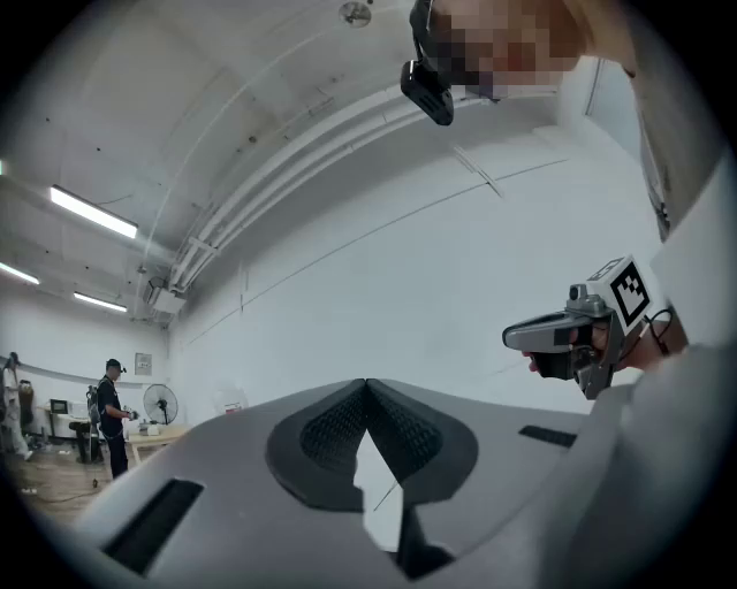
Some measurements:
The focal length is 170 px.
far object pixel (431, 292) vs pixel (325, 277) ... pixel (325, 277)
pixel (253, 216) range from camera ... 1.34 meters
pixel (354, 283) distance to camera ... 1.14 meters
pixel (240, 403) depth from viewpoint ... 1.28 meters
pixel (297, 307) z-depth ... 1.30 meters
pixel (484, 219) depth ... 0.89 meters
